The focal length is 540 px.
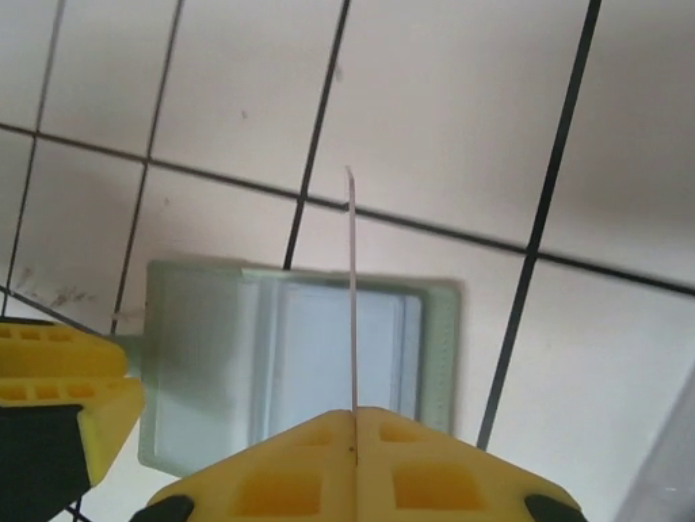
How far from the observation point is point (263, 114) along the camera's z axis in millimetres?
245

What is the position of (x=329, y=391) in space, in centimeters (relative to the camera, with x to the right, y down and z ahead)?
(-0.7, 5.3, 22.3)

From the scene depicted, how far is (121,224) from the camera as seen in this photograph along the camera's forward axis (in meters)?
0.29

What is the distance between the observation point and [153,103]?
0.28 metres

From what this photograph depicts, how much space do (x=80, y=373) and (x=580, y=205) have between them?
0.22 m

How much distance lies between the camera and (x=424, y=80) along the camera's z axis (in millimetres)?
209

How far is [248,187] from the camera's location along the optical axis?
24.8 cm

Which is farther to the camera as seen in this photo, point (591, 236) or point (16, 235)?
point (16, 235)

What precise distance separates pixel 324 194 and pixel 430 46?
0.241 feet

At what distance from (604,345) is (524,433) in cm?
4.2

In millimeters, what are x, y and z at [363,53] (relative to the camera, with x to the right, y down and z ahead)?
(7, -87, 221)

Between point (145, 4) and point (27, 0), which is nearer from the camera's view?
point (145, 4)

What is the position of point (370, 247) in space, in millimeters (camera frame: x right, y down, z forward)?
(9, -6, 219)

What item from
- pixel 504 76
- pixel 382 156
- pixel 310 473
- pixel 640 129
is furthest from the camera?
pixel 382 156

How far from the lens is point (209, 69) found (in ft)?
0.85

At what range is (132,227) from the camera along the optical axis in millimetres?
283

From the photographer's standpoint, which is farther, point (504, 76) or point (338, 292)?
point (338, 292)

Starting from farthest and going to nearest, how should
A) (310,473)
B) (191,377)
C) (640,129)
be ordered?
1. (191,377)
2. (640,129)
3. (310,473)

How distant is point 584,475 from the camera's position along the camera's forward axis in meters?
0.18

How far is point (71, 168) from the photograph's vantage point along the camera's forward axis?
1.007ft

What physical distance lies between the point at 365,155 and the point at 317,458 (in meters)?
0.16

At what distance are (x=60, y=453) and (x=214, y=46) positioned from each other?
0.623 ft

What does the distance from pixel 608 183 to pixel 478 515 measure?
0.493 ft
